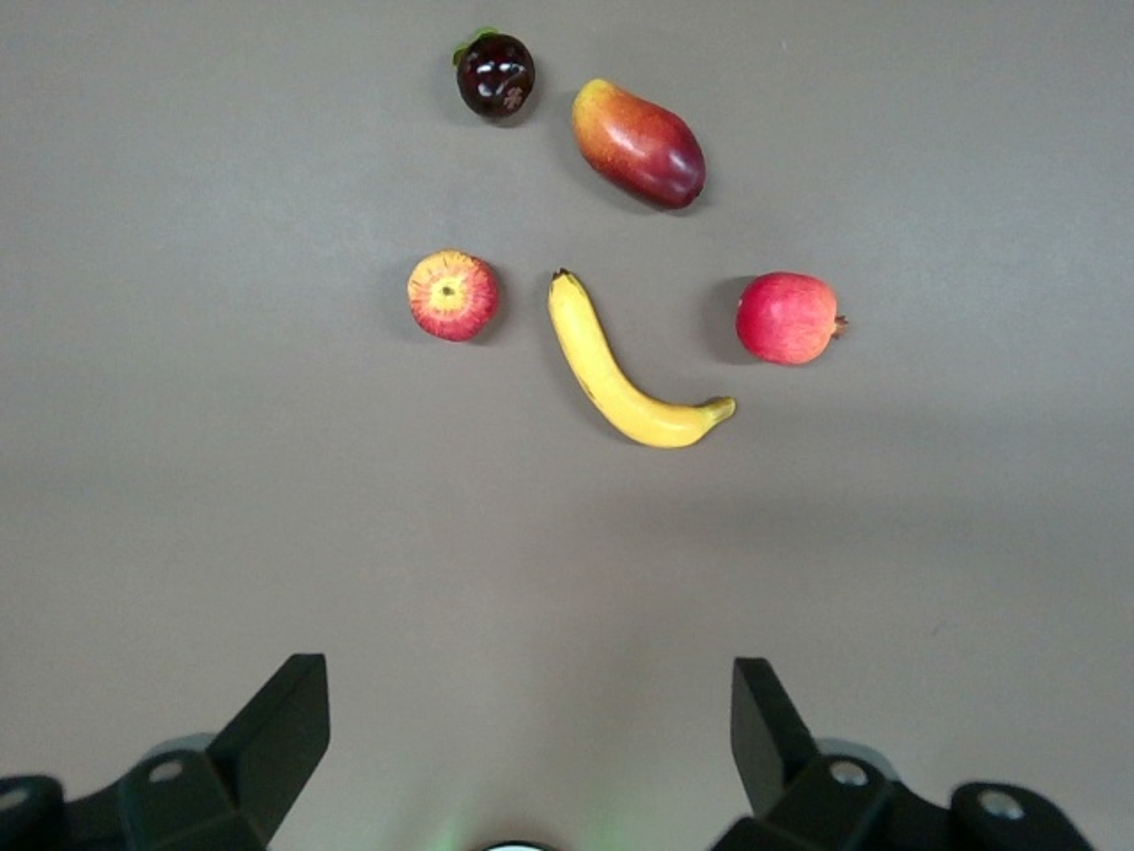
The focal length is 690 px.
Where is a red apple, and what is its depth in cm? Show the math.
Pixel: (454, 293)
Edge pixels: (411, 274), (492, 315)
Apparent span = √((492 - 411)² + (315 - 274)²) = 91 px
Physical span ≈ 6.9 cm
Depth = focal length · physical span / apparent span = 690 · 6.9 / 91 = 52.3 cm
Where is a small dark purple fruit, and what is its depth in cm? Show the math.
Pixel: (493, 62)
Edge pixels: (465, 102), (523, 44)
Apparent span = √((523 - 465)² + (102 - 44)²) = 82 px
Physical span ≈ 6.1 cm
Depth = focal length · physical span / apparent span = 690 · 6.1 / 82 = 51.3 cm
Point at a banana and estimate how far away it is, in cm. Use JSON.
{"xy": [660, 424], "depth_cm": 57.9}
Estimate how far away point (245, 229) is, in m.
0.58
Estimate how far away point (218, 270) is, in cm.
58.9
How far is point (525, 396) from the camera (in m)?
0.61
